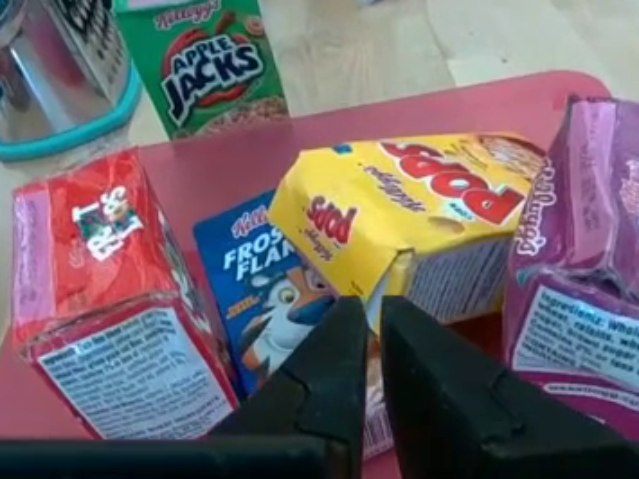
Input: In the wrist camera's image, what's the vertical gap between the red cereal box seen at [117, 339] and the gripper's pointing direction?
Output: Go 2.4 centimetres down.
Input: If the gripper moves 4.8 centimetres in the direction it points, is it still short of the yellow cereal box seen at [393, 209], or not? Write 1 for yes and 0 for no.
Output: 1
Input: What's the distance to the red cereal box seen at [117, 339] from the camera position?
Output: The red cereal box seen at [117, 339] sits about 14.7 centimetres away.
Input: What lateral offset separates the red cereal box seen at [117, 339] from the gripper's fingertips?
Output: 5.9 centimetres to the left.
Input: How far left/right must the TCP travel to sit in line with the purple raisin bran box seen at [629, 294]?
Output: Should be 5.6 centimetres to the right.
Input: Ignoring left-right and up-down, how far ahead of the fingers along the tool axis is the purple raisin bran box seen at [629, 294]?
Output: I'd say 1.2 centimetres.
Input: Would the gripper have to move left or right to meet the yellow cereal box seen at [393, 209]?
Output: Hmm, right.
